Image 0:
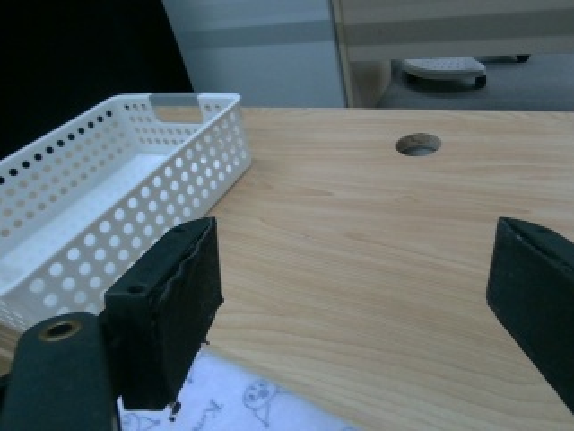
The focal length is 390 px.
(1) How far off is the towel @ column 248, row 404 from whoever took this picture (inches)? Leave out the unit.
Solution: 8.4
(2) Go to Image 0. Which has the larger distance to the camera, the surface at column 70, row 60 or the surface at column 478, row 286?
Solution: surface at column 70, row 60
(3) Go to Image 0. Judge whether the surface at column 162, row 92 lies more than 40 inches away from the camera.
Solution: Yep.
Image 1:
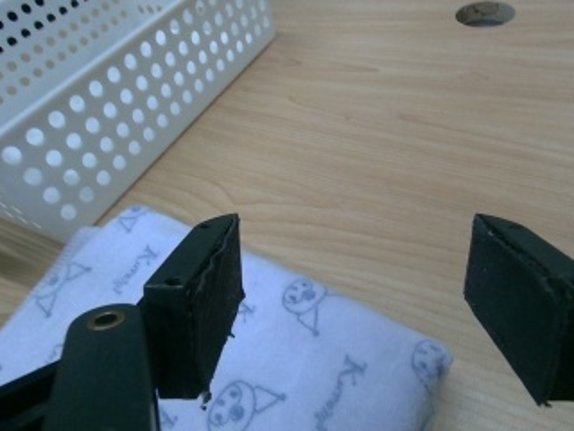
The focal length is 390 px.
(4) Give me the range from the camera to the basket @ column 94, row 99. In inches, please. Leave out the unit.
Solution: 9.4
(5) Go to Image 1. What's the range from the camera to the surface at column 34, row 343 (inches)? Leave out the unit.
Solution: 7.2
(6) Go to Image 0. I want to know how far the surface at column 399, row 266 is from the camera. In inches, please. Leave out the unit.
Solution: 11.6
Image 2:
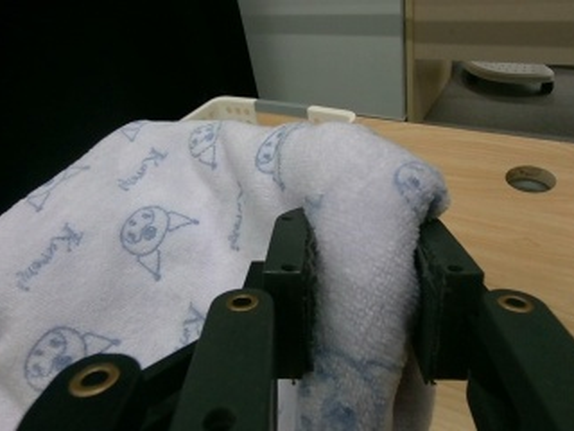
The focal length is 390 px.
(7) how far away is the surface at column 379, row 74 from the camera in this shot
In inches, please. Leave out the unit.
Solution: 58.0
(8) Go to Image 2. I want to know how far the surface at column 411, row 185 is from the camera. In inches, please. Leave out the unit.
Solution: 3.5
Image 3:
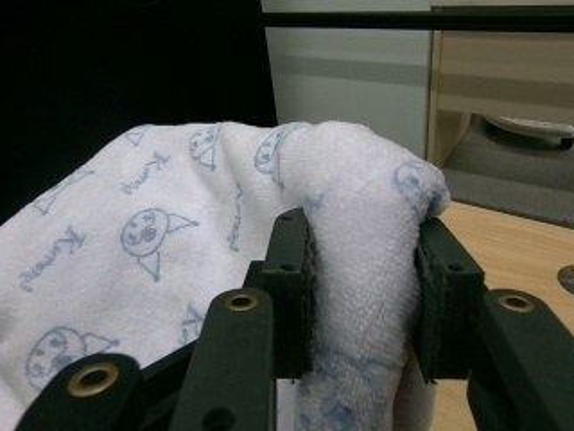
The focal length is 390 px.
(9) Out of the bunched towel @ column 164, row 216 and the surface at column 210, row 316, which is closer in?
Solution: surface at column 210, row 316
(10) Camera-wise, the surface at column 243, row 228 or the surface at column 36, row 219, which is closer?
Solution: surface at column 243, row 228
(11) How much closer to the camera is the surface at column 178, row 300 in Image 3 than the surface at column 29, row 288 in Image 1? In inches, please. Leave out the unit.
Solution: 4.6
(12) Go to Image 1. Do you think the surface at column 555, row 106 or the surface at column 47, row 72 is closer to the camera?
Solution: surface at column 555, row 106
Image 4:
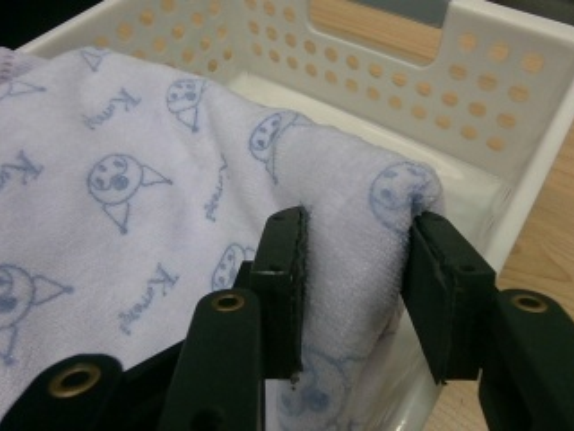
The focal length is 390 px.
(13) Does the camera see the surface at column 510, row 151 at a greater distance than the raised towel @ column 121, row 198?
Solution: Yep.
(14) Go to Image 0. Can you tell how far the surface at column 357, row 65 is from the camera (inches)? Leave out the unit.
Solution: 60.3
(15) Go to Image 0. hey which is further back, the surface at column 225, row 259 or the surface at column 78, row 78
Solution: surface at column 78, row 78
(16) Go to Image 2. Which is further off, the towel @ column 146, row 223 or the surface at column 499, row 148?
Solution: surface at column 499, row 148
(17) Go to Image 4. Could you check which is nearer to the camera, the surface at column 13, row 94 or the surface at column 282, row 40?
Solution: surface at column 13, row 94
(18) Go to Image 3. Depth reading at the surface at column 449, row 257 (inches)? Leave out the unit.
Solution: 3.0
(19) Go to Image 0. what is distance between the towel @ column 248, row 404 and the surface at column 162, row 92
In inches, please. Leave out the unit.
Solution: 58.9
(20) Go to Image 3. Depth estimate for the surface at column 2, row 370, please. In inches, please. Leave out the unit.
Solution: 5.5
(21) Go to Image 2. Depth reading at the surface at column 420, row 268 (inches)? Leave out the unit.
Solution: 3.4
